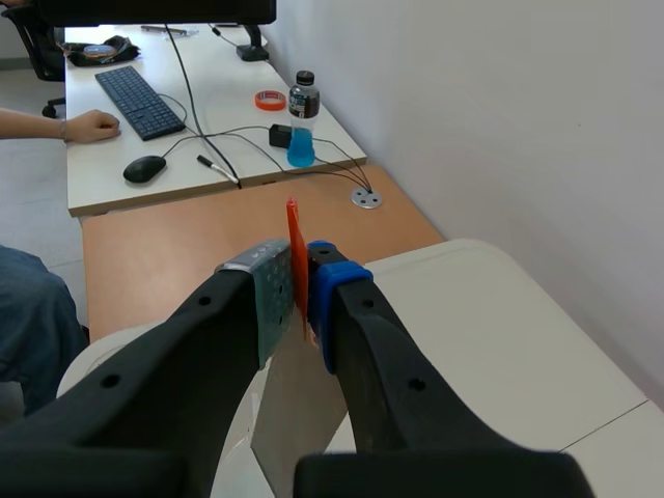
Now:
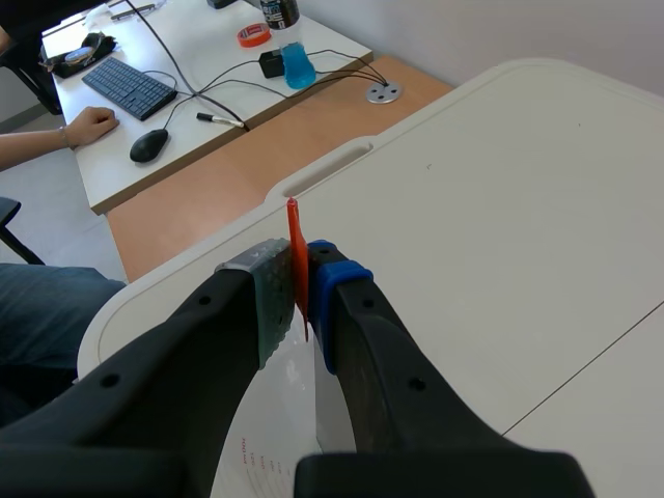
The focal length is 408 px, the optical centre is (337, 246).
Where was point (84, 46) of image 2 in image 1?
[107, 44]
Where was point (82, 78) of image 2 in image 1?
[95, 74]
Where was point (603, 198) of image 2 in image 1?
[506, 378]
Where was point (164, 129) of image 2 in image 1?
[163, 157]
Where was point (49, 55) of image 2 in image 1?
[68, 40]
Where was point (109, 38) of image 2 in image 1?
[134, 48]
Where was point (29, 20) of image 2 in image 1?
[69, 16]
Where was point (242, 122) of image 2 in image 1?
[237, 179]
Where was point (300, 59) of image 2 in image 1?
[305, 142]
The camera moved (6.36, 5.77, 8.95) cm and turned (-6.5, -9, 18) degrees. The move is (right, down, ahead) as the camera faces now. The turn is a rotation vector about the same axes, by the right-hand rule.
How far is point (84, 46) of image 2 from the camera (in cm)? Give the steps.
In image 1: (107, 44)
Lens distortion: small
Without the rotation = (107, 44) rotated by (6.5, 9, -18) degrees = (120, 75)
Parallax in x = 120 - 84 = 36 px
Pixels from centre = 120 - 337 = -217 px
Depth = (focal length · move right - pixels from centre · move ahead) / parallax = (408 · 6.36 - (-217) · 8.95) / 36 = (2594.88 - (-1942.15)) / 36 = 4537.03 / 36 = 126.0 cm
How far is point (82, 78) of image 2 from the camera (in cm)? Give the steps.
In image 1: (95, 74)
Lens distortion: small
Without the rotation = (95, 74) rotated by (6.5, 9, -18) degrees = (121, 107)
Parallax in x = 121 - 82 = 39 px
Pixels from centre = 121 - 337 = -216 px
Depth = (focal length · move right - pixels from centre · move ahead) / parallax = (408 · 6.36 - (-216) · 8.95) / 39 = (2594.88 - (-1933.2)) / 39 = 4528.08 / 39 = 116.1 cm
